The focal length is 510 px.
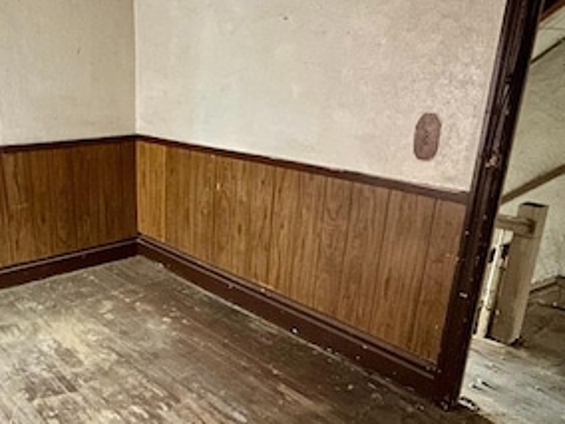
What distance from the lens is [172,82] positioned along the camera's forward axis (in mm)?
3995

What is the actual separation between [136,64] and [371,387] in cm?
312

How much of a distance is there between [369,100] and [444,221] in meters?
0.74

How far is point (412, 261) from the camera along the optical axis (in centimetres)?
285

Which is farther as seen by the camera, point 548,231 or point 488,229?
point 548,231

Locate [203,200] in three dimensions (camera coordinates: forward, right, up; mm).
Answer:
(3905, -638, 83)

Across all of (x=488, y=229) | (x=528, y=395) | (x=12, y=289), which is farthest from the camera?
(x=12, y=289)

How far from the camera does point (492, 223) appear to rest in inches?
102

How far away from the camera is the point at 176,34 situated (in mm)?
3876

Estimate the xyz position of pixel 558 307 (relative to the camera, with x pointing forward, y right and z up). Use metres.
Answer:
(4.79, 2.22, -0.83)

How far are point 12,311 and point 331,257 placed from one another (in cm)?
222

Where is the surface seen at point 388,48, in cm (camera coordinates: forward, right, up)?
(277, 49, 80)

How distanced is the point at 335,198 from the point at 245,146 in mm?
806

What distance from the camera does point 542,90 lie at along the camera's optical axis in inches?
197

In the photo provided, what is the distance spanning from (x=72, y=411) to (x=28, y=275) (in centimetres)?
180

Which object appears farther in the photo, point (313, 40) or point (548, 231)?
point (548, 231)

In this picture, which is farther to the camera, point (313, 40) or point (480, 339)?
point (480, 339)

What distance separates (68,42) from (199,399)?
9.41 ft

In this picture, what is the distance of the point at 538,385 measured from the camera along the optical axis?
320 centimetres

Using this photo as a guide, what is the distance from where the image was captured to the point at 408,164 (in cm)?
280

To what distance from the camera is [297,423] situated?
2.50m

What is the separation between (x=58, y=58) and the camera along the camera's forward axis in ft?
12.3

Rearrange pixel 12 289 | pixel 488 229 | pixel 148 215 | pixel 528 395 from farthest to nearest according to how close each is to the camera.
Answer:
1. pixel 148 215
2. pixel 12 289
3. pixel 528 395
4. pixel 488 229
